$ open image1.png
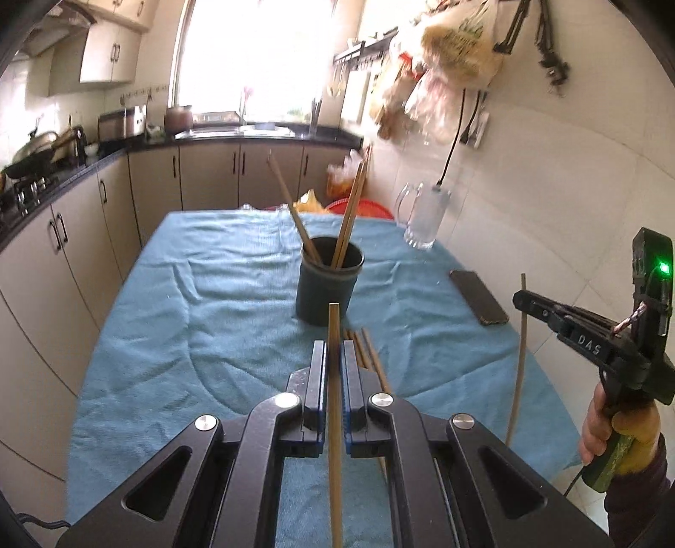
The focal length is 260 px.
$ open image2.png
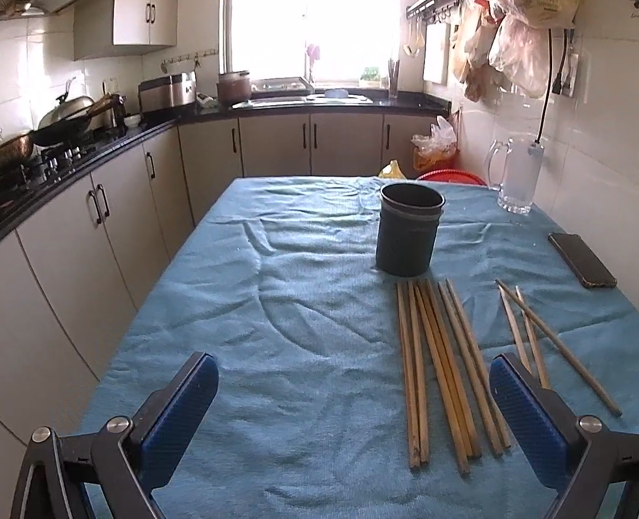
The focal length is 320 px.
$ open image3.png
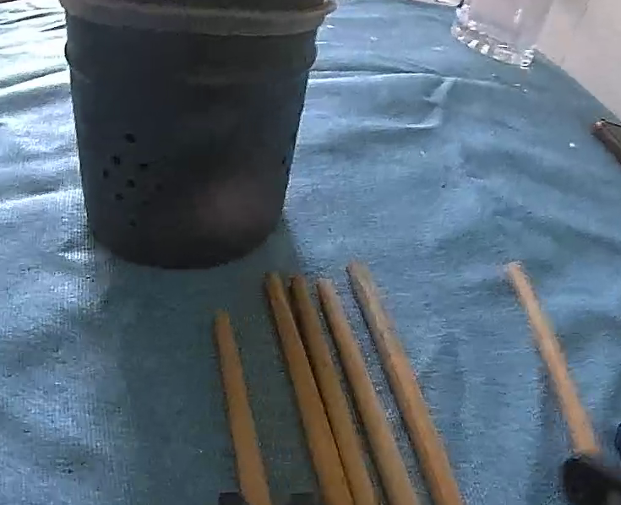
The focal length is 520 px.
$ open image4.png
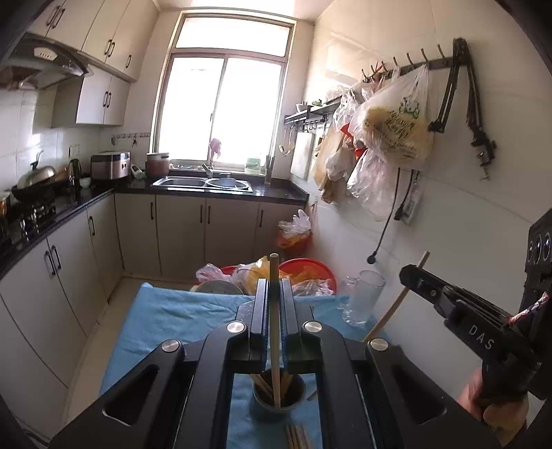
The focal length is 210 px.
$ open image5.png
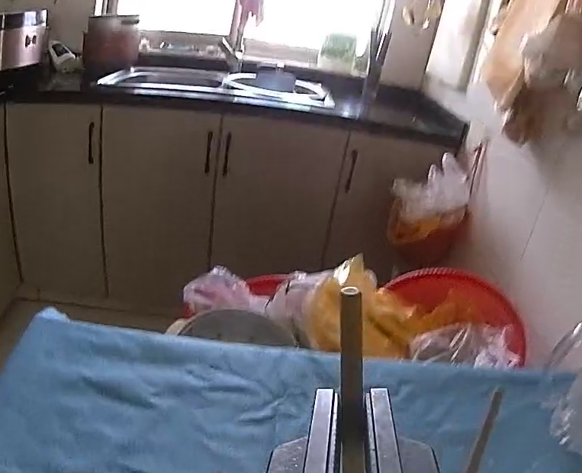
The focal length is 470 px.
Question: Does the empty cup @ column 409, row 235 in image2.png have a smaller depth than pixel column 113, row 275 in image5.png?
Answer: yes

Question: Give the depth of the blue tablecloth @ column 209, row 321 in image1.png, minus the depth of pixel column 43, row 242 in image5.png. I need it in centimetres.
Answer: -115 cm

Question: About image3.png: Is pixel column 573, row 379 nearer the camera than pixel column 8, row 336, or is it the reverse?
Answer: pixel column 8, row 336

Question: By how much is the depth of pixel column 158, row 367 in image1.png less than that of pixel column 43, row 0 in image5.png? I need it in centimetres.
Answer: 133 cm

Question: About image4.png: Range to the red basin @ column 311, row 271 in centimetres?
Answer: 103 cm

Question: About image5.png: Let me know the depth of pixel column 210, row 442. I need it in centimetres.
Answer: 38 cm

